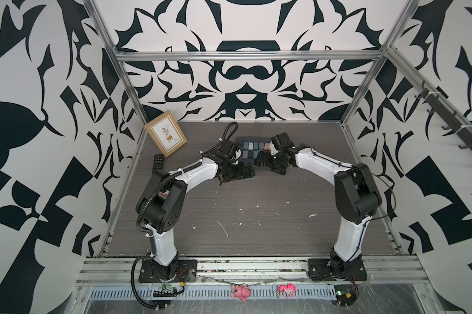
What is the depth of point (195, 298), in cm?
70.4
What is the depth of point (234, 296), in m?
0.698
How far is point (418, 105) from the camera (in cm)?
77.7
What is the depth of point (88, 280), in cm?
74.1
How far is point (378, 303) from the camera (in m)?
0.698
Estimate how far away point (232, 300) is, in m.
0.699
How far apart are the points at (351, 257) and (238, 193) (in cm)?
48.0
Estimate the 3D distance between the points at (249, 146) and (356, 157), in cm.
58.2
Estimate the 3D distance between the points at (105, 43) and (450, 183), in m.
1.359
